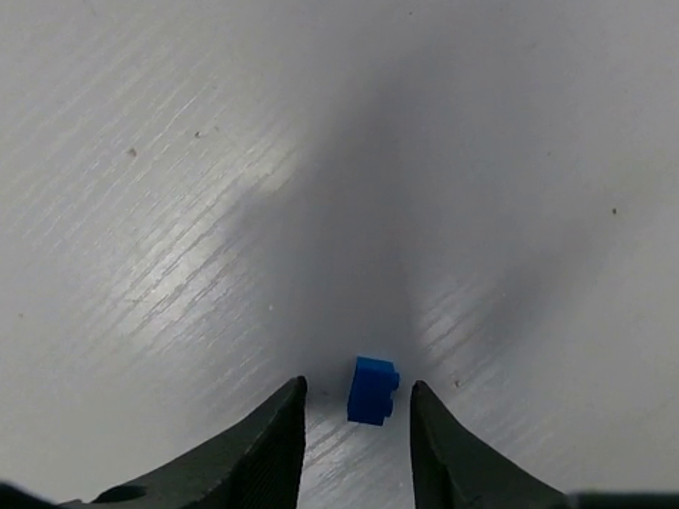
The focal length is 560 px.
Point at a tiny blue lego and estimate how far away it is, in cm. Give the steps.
Pixel: (373, 389)
Edge pixels: (368, 423), (378, 360)
Size in pixels = sqrt((378 - 368)^2 + (423 - 360)^2) = 64 px
Actual size: about 1.7 cm
Distance from the camera = focal length * actual size / size in pixels = 560 * 1.7 / 64 = 14.9 cm
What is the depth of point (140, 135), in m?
0.129
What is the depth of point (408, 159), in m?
0.135
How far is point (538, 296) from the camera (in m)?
0.148
